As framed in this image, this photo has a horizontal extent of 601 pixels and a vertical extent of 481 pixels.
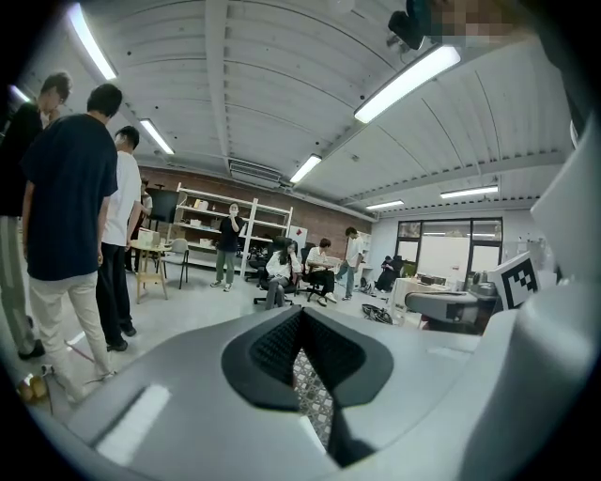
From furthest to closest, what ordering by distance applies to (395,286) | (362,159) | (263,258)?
(263,258)
(362,159)
(395,286)

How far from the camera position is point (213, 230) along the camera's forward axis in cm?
306.0

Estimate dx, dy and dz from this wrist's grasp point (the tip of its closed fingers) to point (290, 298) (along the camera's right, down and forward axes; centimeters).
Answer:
(-16.5, 112.1, 249.2)

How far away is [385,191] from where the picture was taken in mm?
3264

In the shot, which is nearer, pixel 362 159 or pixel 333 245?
pixel 362 159

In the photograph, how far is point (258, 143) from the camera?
2.498m

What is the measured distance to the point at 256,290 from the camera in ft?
8.733

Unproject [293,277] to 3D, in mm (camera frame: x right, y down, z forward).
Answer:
(-81, 615, 2116)

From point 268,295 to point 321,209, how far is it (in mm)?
3713

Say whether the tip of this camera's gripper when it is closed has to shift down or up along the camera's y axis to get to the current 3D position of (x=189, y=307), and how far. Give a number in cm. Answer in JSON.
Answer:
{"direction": "down", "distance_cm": 87.4}

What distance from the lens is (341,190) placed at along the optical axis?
4.104 m

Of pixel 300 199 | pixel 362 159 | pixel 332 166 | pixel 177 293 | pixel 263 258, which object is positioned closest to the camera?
pixel 177 293

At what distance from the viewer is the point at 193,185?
3.416 m

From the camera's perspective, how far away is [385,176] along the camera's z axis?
280.7 centimetres

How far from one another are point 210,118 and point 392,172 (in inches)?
145.03

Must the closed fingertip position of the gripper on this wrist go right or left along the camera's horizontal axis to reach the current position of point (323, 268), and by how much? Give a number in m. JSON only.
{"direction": "right", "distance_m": 0.499}

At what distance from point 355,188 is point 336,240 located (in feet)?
6.531

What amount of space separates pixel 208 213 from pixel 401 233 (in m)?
6.261

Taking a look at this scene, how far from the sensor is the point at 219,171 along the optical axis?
3.605 m

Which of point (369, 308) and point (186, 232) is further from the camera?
point (186, 232)

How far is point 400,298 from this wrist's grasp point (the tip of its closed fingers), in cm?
259.4

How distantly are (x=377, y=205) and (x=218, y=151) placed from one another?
4467mm

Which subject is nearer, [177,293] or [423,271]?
[177,293]

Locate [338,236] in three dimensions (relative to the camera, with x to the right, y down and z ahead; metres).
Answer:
(1.449, -0.043, 5.058)

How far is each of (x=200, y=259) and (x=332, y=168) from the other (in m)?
4.065

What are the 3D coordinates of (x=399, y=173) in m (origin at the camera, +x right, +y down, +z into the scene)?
(2.175, -1.386, 2.532)

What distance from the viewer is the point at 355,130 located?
5.302 feet
